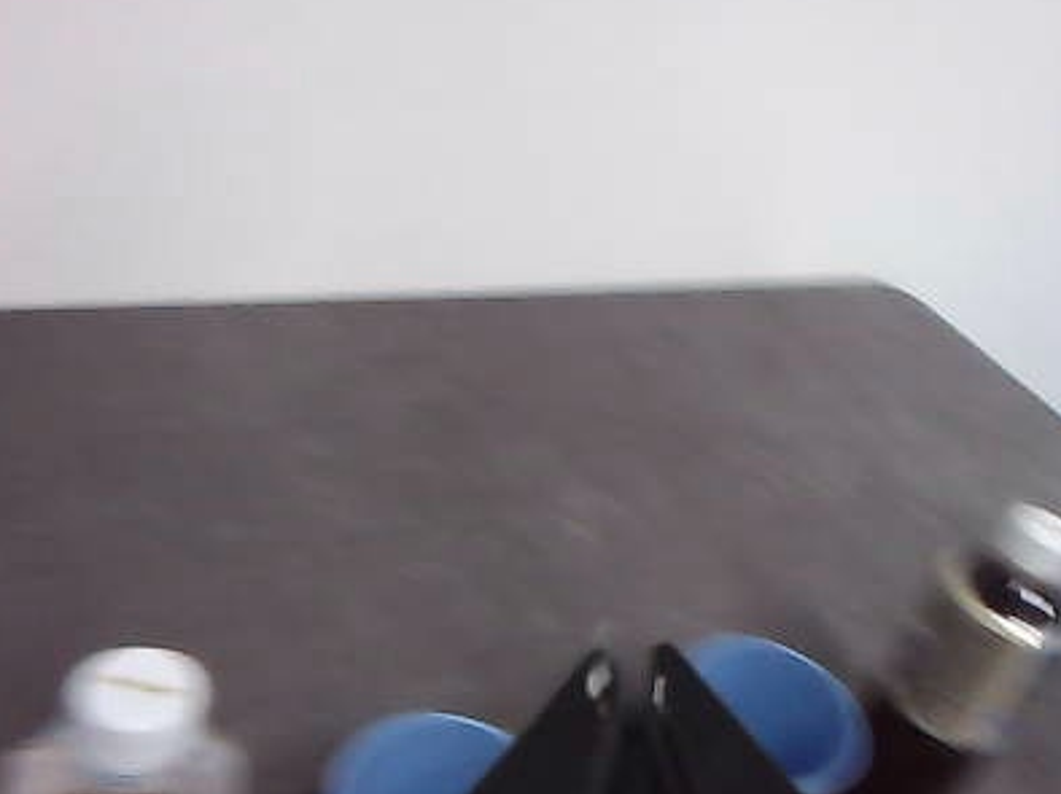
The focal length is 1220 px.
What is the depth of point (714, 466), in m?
0.89
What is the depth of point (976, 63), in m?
1.15
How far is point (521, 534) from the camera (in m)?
0.77
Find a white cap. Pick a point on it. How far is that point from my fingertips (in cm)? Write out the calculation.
Where the fingertips would meet: at (643, 685), depth ≈ 12.3 cm
White cap: at (138, 701), depth ≈ 32.2 cm
Forward = object depth - fingertip depth = 32.2 - 12.3 = 19.9 cm
Right of the fingertips ≈ -13.1 cm
Down from the fingertips ≈ 5.2 cm
Total distance = sqrt(forward^2 + right^2 + down^2) = sqrt(19.9^2 + (-13.1)^2 + 5.2^2) = 24.4 cm
